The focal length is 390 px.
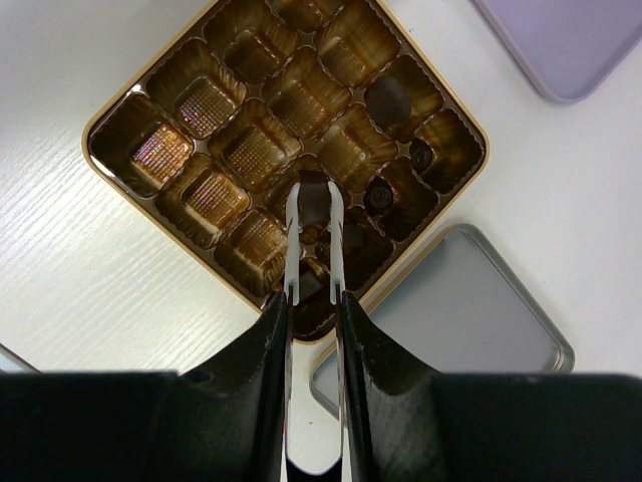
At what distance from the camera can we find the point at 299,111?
25.4 centimetres

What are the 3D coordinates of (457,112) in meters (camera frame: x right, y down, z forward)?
(0.088, -0.082, 0.247)

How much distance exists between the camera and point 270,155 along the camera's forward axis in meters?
0.25

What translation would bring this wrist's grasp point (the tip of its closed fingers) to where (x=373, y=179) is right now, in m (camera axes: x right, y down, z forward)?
(0.037, -0.062, 0.107)

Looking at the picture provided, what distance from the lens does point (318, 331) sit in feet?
0.82

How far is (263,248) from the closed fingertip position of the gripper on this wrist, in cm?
12.0

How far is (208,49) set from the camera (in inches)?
8.34

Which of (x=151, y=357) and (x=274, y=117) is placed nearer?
(x=274, y=117)

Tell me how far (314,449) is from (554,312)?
0.807 feet

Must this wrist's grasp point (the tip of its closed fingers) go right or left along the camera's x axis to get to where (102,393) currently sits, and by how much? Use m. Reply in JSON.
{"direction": "left", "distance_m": 0.017}

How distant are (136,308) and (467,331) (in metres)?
0.27

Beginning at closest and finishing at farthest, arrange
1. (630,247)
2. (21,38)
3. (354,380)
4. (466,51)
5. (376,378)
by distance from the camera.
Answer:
(376,378), (354,380), (21,38), (466,51), (630,247)

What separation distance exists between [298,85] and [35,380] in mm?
243

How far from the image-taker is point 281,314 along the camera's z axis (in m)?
0.12

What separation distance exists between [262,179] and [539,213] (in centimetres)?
24.2

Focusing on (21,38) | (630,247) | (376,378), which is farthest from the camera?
(630,247)

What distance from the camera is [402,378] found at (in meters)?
0.07

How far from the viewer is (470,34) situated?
11.74 inches

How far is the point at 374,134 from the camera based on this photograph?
254 millimetres

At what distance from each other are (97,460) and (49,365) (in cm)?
29.7

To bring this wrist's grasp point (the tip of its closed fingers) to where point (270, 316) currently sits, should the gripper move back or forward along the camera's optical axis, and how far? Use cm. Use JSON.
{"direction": "back", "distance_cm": 3.6}

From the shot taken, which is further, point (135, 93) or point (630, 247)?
point (630, 247)

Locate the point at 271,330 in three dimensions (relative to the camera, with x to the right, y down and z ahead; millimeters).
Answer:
(-12, 23, 102)

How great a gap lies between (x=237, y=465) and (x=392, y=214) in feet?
0.69

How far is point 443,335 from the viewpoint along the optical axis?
1.095 ft

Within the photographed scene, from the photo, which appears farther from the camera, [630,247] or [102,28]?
[630,247]

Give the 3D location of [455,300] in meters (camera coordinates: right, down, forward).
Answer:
(0.116, 0.050, 0.331)
